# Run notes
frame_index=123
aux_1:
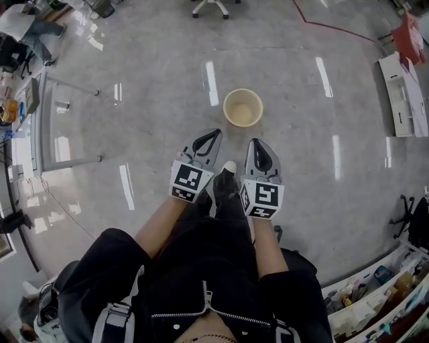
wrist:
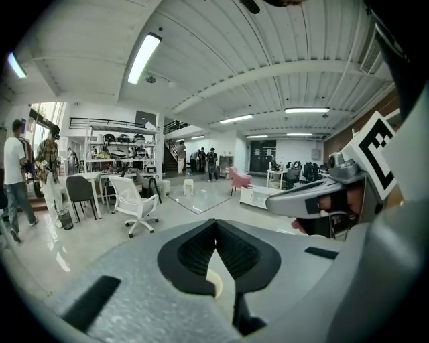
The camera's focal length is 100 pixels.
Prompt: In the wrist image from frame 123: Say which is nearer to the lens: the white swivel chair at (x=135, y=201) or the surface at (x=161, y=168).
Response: the white swivel chair at (x=135, y=201)

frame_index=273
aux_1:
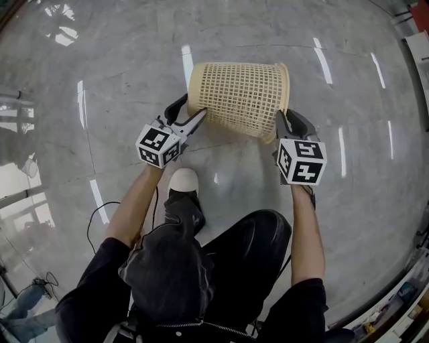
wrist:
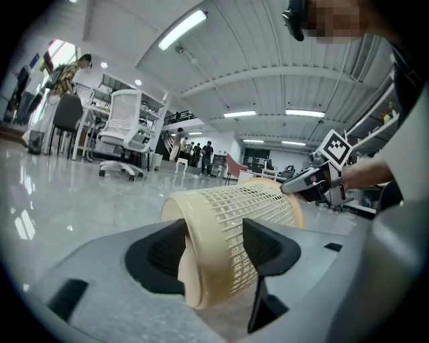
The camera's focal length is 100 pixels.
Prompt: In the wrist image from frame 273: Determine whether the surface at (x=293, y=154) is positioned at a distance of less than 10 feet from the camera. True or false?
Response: false

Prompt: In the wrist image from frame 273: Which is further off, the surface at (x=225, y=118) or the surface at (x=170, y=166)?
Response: the surface at (x=225, y=118)

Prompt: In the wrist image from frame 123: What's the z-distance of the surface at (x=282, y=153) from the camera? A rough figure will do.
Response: 17 feet

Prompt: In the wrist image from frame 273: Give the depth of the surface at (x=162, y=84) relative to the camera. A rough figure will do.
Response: 9 feet

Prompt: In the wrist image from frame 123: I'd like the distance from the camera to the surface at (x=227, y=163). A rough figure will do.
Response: 18 feet

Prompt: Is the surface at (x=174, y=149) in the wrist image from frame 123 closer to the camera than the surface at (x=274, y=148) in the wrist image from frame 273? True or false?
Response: false

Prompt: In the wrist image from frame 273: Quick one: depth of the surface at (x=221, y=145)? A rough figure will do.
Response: 18 feet

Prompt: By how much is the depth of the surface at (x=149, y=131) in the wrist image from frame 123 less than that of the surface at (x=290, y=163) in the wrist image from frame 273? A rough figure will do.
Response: 8 feet

